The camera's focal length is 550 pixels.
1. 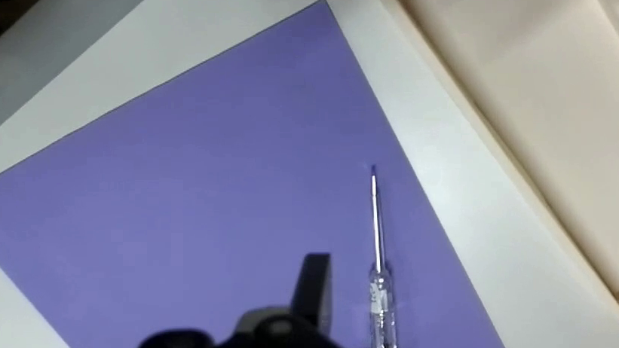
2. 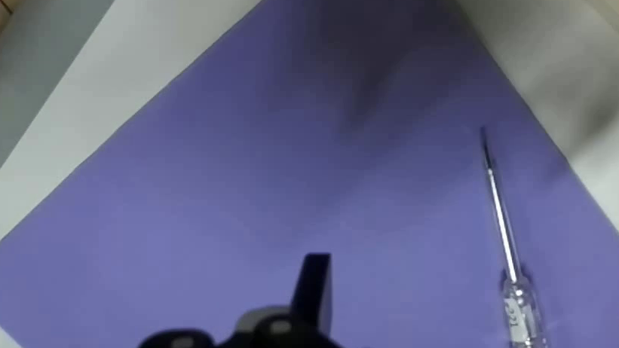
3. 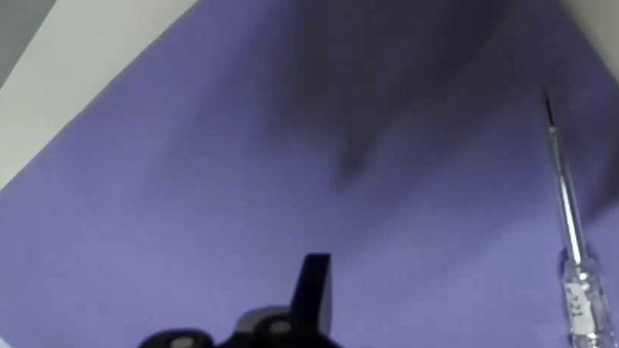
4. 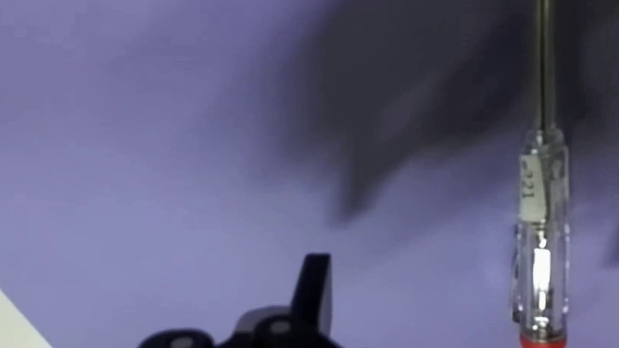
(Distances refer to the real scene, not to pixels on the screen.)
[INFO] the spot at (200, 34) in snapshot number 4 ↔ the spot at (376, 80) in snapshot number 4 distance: 0.06m.
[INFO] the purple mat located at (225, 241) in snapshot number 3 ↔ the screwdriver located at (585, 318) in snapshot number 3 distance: 0.14m.
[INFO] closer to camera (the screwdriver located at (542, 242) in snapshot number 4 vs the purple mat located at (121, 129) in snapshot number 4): The screwdriver.
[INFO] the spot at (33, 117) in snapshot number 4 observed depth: 0.20m.
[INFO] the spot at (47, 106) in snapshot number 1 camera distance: 0.34m.
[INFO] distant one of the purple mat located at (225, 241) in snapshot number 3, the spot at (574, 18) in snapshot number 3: The purple mat located at (225, 241) in snapshot number 3.
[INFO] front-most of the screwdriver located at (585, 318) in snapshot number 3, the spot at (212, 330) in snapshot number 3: The screwdriver located at (585, 318) in snapshot number 3.
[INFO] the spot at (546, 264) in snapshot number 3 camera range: 0.20m.
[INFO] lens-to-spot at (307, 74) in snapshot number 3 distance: 0.20m.
